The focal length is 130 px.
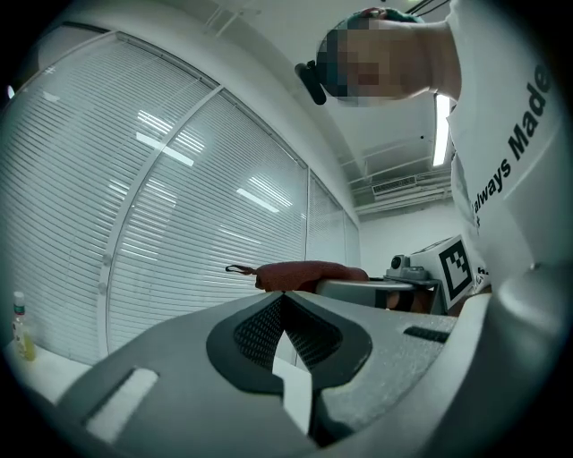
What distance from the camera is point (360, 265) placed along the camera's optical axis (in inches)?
99.97

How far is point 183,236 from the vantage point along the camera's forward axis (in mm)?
477

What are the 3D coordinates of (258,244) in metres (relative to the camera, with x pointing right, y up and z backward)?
(-0.157, -0.097, -0.745)

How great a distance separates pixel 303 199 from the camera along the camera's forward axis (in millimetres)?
1168

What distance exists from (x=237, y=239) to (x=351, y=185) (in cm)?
312.8

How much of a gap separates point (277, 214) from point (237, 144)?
520 mm

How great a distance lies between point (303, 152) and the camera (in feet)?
4.436

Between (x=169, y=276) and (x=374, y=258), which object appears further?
(x=374, y=258)

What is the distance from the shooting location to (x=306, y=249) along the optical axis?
1043 mm

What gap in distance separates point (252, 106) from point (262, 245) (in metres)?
1.046

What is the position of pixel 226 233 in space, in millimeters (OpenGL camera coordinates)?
(-290, -31, -619)

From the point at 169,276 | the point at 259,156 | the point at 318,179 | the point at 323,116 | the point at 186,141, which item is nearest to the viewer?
the point at 169,276

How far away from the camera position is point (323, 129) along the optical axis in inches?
77.08

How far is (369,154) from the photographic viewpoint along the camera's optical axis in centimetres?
210.6

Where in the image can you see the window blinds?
(179, 224)

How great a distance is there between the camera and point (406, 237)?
2348 millimetres

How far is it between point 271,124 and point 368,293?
1.268m

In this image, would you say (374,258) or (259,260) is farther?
(374,258)
